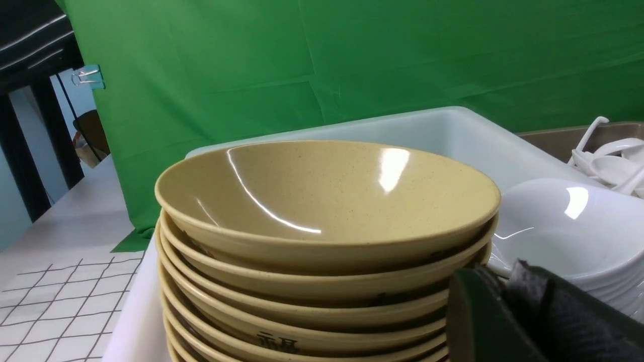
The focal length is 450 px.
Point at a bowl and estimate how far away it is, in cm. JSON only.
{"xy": [292, 206], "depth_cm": 36.5}
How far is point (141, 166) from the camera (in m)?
0.679
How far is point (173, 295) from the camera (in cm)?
25.9
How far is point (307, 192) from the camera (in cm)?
37.4
